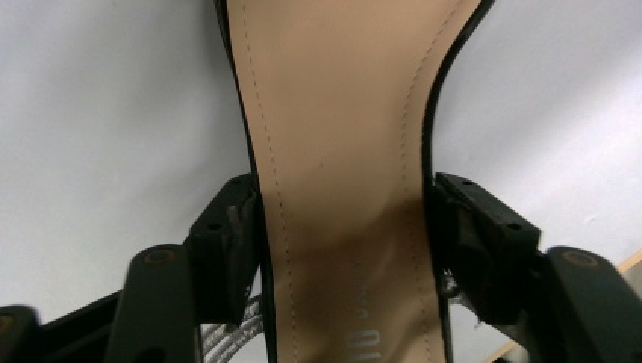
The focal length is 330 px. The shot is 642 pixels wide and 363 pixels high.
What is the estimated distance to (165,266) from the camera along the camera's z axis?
0.064 m

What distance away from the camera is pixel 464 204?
0.081 metres

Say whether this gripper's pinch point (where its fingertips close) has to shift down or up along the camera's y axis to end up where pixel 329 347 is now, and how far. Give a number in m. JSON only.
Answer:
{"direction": "down", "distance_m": 0.038}

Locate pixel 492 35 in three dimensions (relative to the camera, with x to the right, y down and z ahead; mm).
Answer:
(59, -49, 110)

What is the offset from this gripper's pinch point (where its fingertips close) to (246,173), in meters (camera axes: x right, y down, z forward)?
(-0.038, -0.010, 0.010)

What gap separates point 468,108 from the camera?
0.118 meters

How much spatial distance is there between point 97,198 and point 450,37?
0.131 meters

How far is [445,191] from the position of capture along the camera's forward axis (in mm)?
88

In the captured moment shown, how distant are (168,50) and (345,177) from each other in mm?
73

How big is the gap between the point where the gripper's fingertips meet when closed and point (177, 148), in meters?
0.065

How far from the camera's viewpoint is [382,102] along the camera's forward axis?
0.086 metres

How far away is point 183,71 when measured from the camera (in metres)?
0.109

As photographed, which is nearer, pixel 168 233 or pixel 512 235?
pixel 512 235

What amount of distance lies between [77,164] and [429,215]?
122mm

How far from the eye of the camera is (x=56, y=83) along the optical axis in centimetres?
10.9

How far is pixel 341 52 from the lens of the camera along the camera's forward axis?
0.083 meters

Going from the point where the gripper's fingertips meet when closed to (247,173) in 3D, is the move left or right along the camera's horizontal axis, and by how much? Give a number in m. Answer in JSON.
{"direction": "left", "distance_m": 0.037}

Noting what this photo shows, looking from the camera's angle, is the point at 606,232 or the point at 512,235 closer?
the point at 512,235

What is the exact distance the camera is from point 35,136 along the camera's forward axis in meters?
0.114

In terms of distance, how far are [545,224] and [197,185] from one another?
0.465 ft

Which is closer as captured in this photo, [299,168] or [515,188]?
[299,168]

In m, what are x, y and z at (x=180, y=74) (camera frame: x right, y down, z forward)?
(-0.047, -0.036, 0.110)

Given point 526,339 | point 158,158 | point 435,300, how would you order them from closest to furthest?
point 526,339 < point 435,300 < point 158,158

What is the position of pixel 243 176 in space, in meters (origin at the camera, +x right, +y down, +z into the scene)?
(-0.027, -0.002, 0.115)

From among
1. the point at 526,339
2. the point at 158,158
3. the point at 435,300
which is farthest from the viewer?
the point at 158,158

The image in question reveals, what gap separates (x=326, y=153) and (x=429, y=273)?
0.139 feet

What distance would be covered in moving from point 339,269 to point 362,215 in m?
0.016
